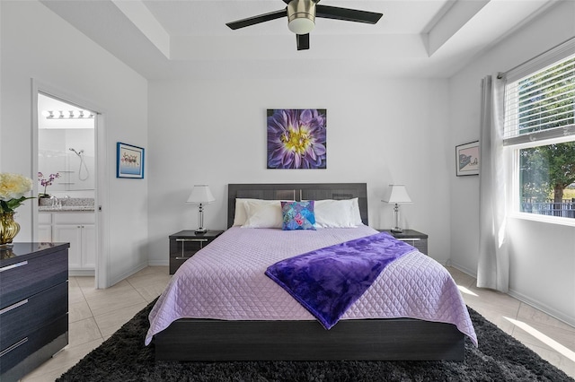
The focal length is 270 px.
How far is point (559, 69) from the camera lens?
2.48 m

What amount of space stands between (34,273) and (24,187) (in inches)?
22.1

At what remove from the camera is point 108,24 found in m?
2.69

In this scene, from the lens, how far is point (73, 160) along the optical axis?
13.5 feet

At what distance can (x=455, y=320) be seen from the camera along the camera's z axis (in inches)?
67.3

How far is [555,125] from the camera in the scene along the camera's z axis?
2541mm

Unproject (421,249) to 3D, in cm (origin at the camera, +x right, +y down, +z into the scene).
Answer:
(171, 75, 348)

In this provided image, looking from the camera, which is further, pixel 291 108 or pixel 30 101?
pixel 291 108

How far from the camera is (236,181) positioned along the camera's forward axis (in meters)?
4.07

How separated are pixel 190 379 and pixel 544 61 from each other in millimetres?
3892

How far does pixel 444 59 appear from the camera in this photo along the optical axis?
342 centimetres

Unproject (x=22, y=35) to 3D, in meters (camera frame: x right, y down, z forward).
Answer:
(-2.15, -1.26, 2.22)

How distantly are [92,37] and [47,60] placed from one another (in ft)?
2.17

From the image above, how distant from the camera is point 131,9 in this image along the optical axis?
8.60ft

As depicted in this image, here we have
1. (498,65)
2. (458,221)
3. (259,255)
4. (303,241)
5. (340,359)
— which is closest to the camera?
(340,359)

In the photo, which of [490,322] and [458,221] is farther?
[458,221]

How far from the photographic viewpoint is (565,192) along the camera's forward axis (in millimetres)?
2465

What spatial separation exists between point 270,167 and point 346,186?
113 centimetres

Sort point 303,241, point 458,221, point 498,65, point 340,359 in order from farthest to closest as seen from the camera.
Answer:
1. point 458,221
2. point 498,65
3. point 303,241
4. point 340,359

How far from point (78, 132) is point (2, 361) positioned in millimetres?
3549

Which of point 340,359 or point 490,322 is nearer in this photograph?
point 340,359

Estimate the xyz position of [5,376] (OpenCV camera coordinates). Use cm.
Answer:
(-162, 107, 157)

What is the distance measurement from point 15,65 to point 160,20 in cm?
148
